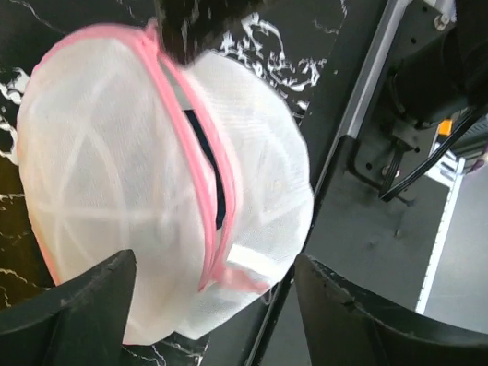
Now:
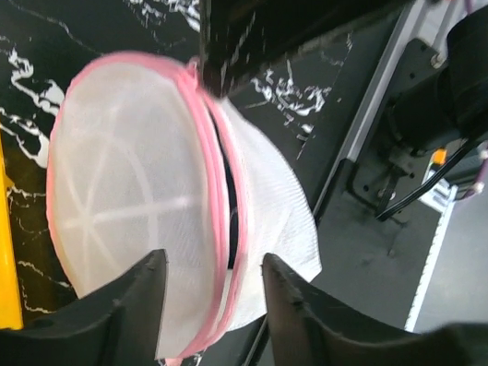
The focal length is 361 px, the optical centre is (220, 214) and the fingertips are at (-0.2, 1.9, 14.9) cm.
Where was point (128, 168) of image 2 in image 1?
[97, 151]
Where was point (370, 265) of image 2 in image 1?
[376, 248]
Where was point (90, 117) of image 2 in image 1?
[54, 101]
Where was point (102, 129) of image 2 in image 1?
[67, 112]
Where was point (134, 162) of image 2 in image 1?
[102, 144]
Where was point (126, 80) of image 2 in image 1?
[88, 55]
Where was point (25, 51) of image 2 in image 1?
out of view
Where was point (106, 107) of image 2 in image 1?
[69, 88]
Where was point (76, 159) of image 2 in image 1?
[42, 147]
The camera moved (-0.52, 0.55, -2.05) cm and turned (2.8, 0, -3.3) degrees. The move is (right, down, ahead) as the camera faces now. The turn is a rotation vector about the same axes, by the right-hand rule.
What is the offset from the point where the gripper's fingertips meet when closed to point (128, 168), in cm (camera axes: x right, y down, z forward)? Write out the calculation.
In image 1: (97, 151)
Lens distortion: small
Corrected for the turn = (97, 151) rotated by (-2.8, 0, 3.3) degrees = (101, 162)
Parallax in x = 101 - 128 = -27 px
Pixels from centre = 101 - 220 = -119 px
Depth = (focal length * move right - pixels from centre * move ahead) / parallax = (361 * (-0.52) - (-119) * (-2.05)) / (-27) = (-187.72 - 243.95) / (-27) = -431.67 / (-27) = 16.0 cm
Right of the camera = (x - centre x) * depth / focal length = (128 - 220) * 16.0 / 361 = -4.1 cm
Down from the camera = (y - centre y) * depth / focal length = (168 - 214) * 16.0 / 361 = -2.0 cm
From the fingertips = (right, down, depth) - fingertips = (-4.1, -2.0, 16.0) - (-0.2, 1.9, 14.9) = (-3.9, -3.9, 1.1) cm
Is that point where the fingertips would close? no
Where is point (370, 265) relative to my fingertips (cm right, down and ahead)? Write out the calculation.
In image 1: (376, 248)
Lens distortion: small
Corrected for the turn = (376, 248) rotated by (-2.8, 0, 3.3) degrees = (374, 275)
Parallax in y = 275 - 265 = 10 px
Pixels from centre = 275 - 214 = 61 px
Depth = (focal length * move down - pixels from centre * move ahead) / parallax = (361 * 0.55 - 61 * (-2.05)) / 10 = (198.55 - (-125.05)) / 10 = 323.6 / 10 = 32.4 cm
Right of the camera = (x - centre x) * depth / focal length = (370 - 220) * 32.4 / 361 = 13.5 cm
Down from the camera = (y - centre y) * depth / focal length = (265 - 214) * 32.4 / 361 = 4.6 cm
From the fingertips = (right, down, depth) - fingertips = (13.5, 4.6, 32.4) - (-0.2, 1.9, 14.9) = (13.7, 2.7, 17.5) cm
Is that point where the fingertips would close? no
